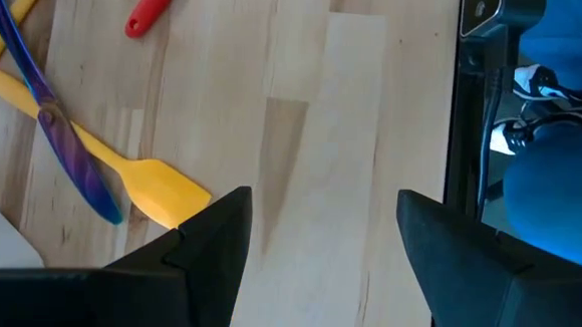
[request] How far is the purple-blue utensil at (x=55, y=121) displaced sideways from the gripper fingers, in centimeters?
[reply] That's 18.9cm to the left.
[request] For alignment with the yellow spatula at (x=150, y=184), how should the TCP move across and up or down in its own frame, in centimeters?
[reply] Move the gripper 11.5cm to the left and 4.9cm down.
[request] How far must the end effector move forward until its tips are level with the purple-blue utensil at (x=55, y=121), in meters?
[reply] 0.138m ahead.
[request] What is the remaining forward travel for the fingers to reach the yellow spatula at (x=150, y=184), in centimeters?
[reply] 11.7cm from the fingertips.
